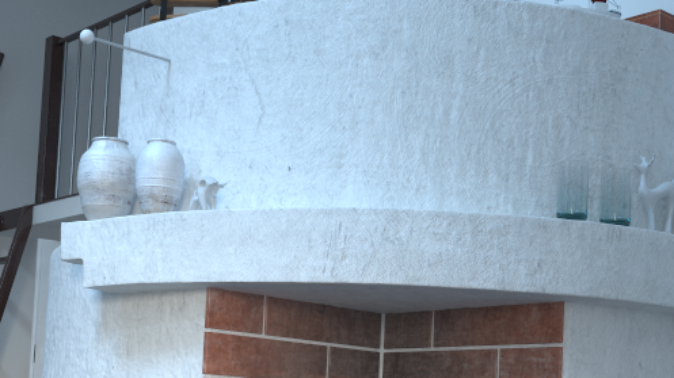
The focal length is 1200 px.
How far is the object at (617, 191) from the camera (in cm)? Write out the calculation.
Edge pixels: (617, 166), (614, 224)
Physical size ≈ 17.8 cm
Size in pixels = √((617 - 614)² + (224 - 166)²) = 58 px
Depth = focal length · physical size / size in pixels = 1200 · 17.8 / 58 = 368.3 cm
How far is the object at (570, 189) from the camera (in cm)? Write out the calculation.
Edge pixels: (573, 159), (571, 219)
Physical size ≈ 18.2 cm
Size in pixels = √((573 - 571)² + (219 - 159)²) = 60 px
Depth = focal length · physical size / size in pixels = 1200 · 18.2 / 60 = 364.0 cm
